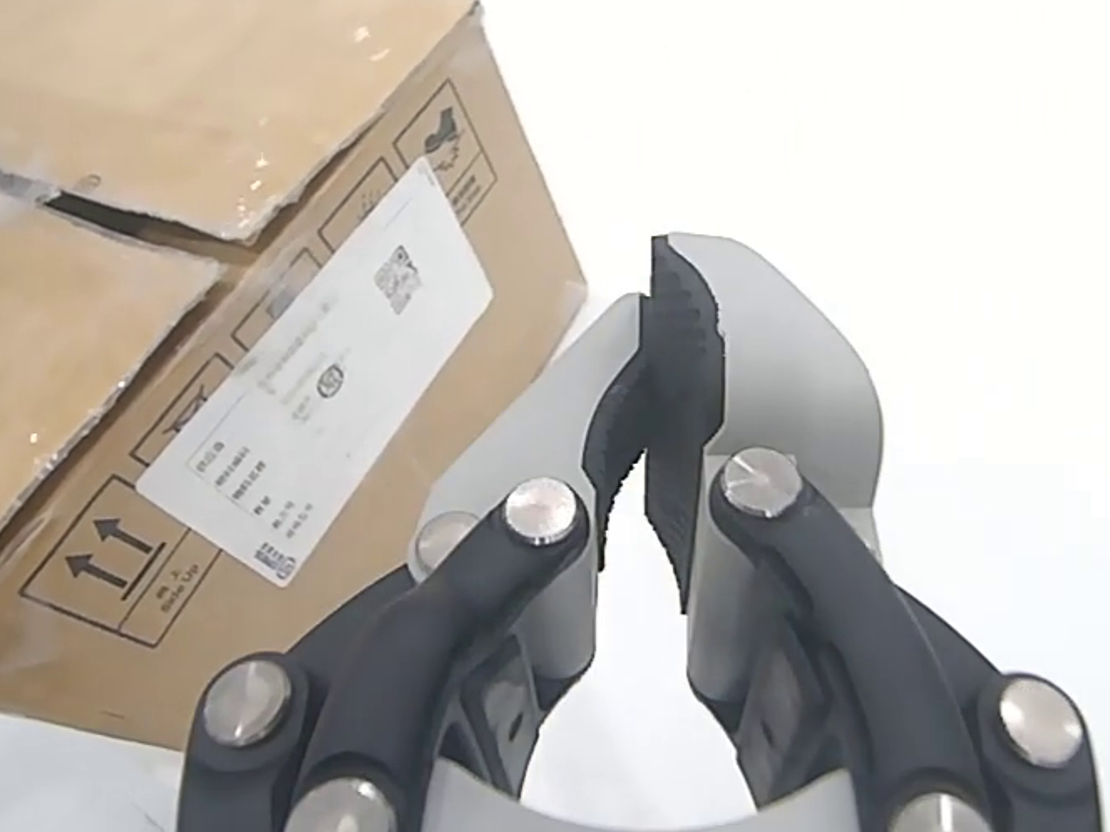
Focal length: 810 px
From the image, estimate how long the white label at (262, 467) really is.
Answer: About 12.9 centimetres, I think.
